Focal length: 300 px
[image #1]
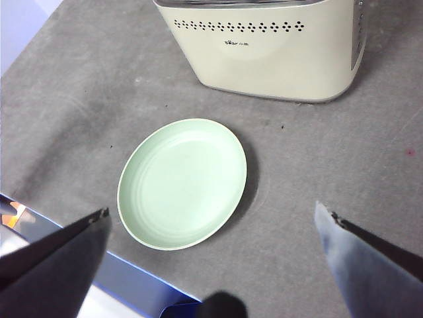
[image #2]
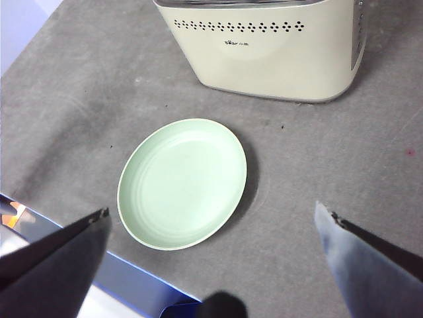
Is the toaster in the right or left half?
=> right
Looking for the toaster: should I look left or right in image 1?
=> right
